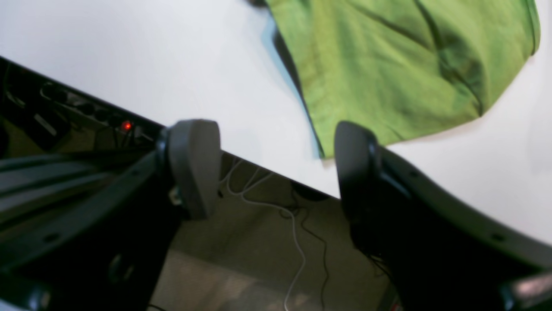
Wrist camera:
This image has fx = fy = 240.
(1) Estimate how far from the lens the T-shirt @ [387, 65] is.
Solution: The camera is 0.172 m from the T-shirt @ [387, 65].
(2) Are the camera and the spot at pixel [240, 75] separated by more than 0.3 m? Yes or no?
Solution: no
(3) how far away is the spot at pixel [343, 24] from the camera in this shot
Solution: I'd say 0.168 m.
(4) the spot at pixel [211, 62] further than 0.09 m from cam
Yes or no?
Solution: yes
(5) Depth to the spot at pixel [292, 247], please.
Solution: About 1.054 m from the camera.
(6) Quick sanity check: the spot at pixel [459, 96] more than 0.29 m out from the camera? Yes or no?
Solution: no
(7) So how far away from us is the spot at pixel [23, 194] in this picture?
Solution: Depth: 0.162 m.
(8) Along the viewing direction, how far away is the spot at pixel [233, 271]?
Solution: The depth is 1.029 m.
